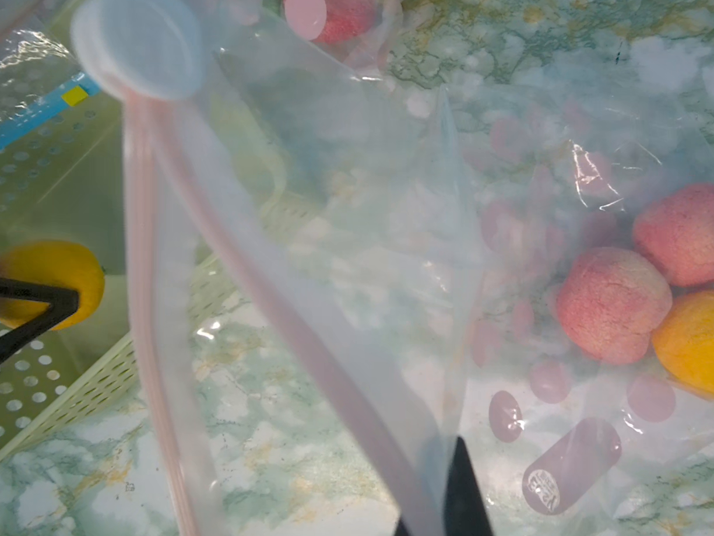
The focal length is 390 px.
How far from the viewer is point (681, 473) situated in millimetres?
244

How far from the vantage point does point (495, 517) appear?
28.6 centimetres

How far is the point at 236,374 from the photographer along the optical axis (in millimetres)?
357

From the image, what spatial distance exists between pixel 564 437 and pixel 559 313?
91 mm

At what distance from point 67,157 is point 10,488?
279 mm

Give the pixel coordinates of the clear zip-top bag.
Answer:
(361, 236)

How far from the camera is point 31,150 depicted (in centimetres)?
37.8

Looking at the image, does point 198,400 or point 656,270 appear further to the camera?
point 198,400

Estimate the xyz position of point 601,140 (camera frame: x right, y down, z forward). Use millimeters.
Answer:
(182, -88, 260)

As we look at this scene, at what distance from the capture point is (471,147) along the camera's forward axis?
290mm

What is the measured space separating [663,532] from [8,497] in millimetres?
542

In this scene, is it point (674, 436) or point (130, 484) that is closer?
point (674, 436)

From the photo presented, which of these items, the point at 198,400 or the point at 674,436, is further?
the point at 198,400

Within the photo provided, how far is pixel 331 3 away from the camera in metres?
0.23

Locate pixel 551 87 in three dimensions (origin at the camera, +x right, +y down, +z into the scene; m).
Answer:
(0.149, -0.129, 0.271)

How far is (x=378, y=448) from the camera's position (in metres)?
0.08

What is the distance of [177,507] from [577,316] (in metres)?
0.34

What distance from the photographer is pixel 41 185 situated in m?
0.41
